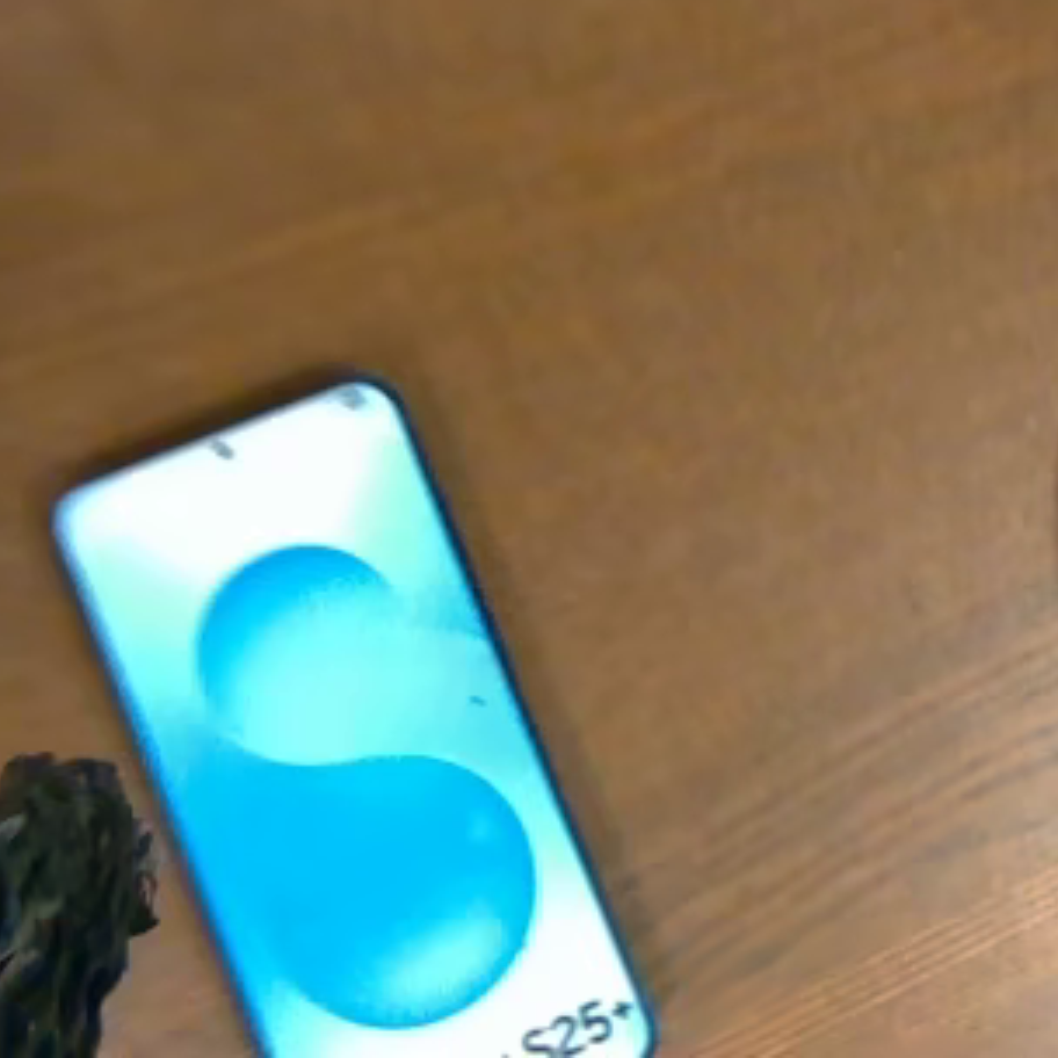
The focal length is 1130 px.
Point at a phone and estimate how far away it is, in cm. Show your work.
Pixel: (415, 934)
Edge pixels: (177, 845), (519, 706)
Apparent size = sqrt((519 - 177)^2 + (845 - 706)^2) = 369 px
Physical size: about 7.4 cm
Distance = focal length * physical size / apparent size = 1130 * 7.4 / 369 = 22.7 cm
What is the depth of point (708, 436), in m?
0.261
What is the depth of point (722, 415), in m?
0.262
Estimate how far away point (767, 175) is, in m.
0.270
